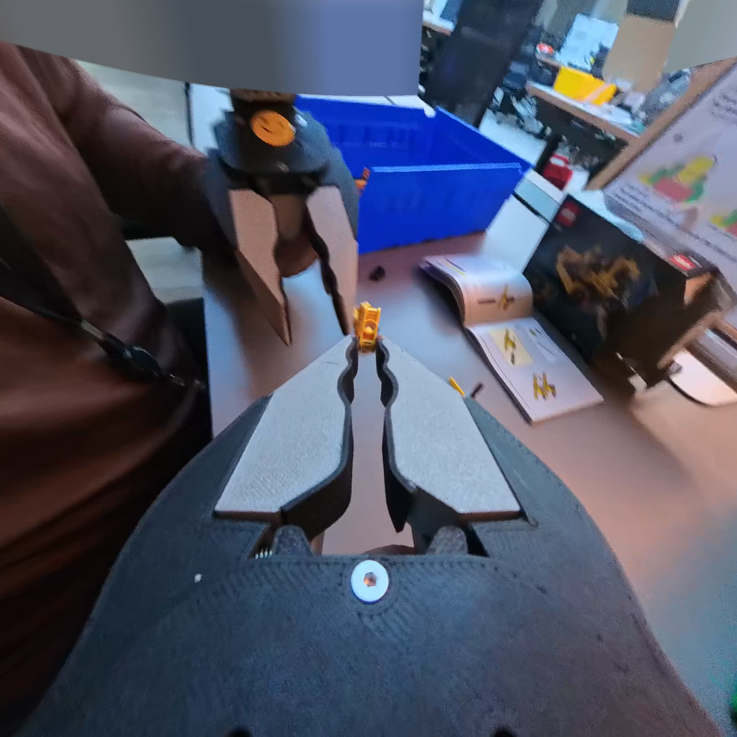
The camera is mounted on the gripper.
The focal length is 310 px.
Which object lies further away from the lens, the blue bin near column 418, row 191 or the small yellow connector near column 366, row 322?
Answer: blue bin
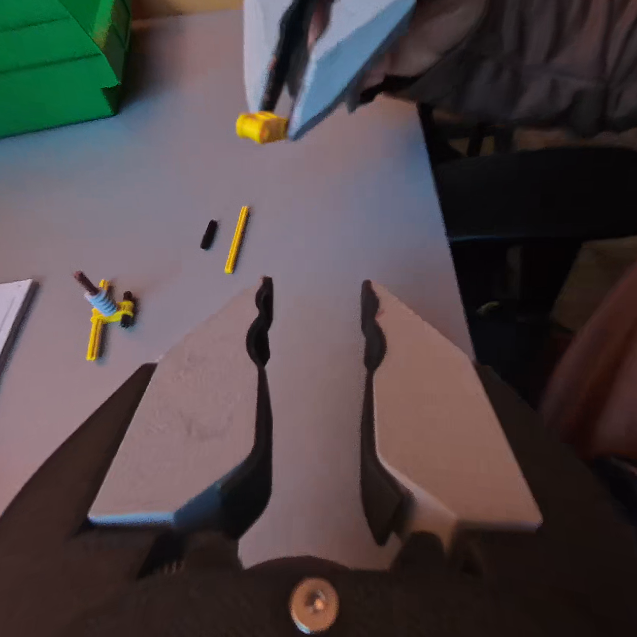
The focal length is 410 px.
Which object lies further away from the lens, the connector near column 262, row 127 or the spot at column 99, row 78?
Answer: spot at column 99, row 78
